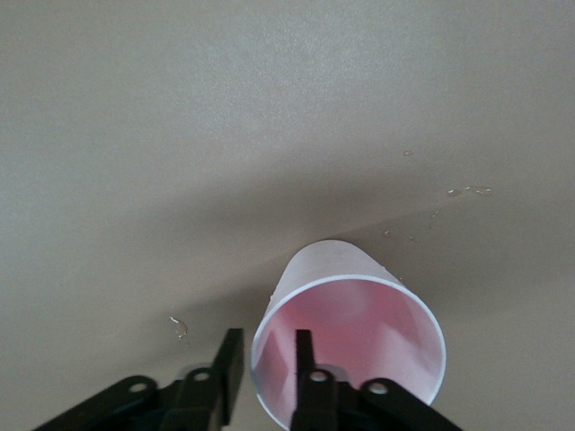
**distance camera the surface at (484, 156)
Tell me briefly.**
Close to 196mm.

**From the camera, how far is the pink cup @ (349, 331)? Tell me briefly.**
Somewhere near 206mm.

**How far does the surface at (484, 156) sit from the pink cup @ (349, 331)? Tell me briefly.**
approx 127mm

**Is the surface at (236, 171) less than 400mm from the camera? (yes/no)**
yes

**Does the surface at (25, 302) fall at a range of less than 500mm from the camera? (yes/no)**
yes

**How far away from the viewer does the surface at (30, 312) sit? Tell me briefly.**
Depth: 219mm.

